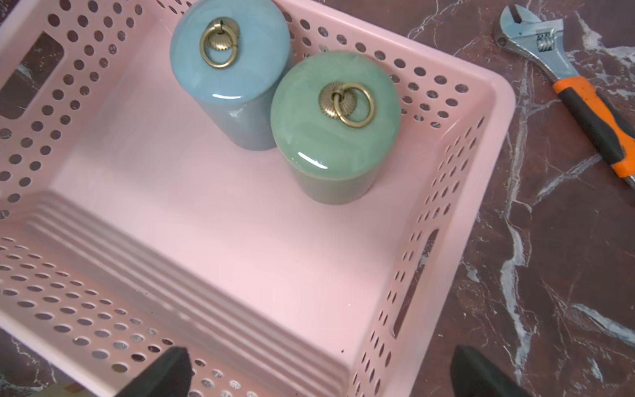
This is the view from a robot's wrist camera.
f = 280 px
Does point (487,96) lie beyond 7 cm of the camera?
Yep.
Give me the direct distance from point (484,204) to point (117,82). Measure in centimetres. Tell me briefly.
Measured point to point, point (484,204) and point (117,82) are 36.3 cm apart.
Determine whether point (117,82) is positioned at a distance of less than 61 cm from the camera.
Yep.
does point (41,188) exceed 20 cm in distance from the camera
Yep.
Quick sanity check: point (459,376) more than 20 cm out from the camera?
Nope.
